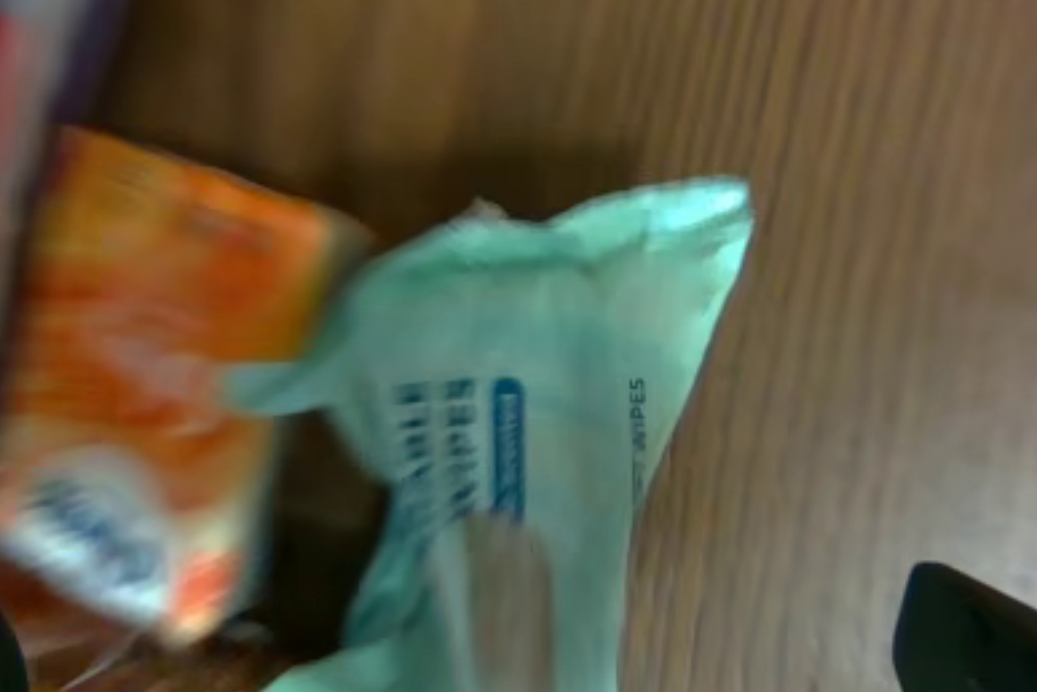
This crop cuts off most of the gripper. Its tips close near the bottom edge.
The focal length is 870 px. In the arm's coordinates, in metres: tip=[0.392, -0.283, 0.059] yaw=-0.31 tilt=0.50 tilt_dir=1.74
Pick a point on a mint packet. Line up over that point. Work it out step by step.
Mint packet: at (502, 366)
Going straight down, the gripper lands at: (496, 581)
Gap right in the picture ≈ 0.001 m
Gap up in the picture ≈ 0.032 m
Picture right, in the arm's axes = (cos(yaw), sin(yaw)) = (cos(-0.31), sin(-0.31)) = (0.952, -0.305)
Picture up, in the arm's axes = (-sin(yaw), cos(yaw)) = (0.305, 0.952)
Move = gap right × picture right + gap up × picture up = 0.001 × (0.952, -0.305) + 0.032 × (0.305, 0.952) = (0.011, 0.030) m
Target = tip + move = (0.392, -0.283) + (0.011, 0.030) = (0.403, -0.253) m
Distance to move = √(0.011² + 0.030²) = 0.032 m
Lined up before the move (within 0.02 m)? 0.032 ≥ 0.02, so no
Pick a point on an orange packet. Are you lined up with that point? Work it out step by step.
Orange packet: at (186, 266)
Going straight down, the gripper lands at: (496, 581)
Gap right in the picture ≈ -0.051 m
Gap up in the picture ≈ 0.048 m
Picture right, in the arm's axes = (cos(yaw), sin(yaw)) = (cos(-0.31), sin(-0.31)) = (0.952, -0.305)
Picture up, in the arm's axes = (-sin(yaw), cos(yaw)) = (0.305, 0.952)
Move = gap right × picture right + gap up × picture up = -0.051 × (0.952, -0.305) + 0.048 × (0.305, 0.952) = (-0.034, 0.061) m
Target = tip + move = (0.392, -0.283) + (-0.034, 0.061) = (0.358, -0.222) m
Distance to move = √((-0.034)² + 0.061²) = 0.070 m
Lined up (within 0.02 m)? 0.070 ≥ 0.02, so no
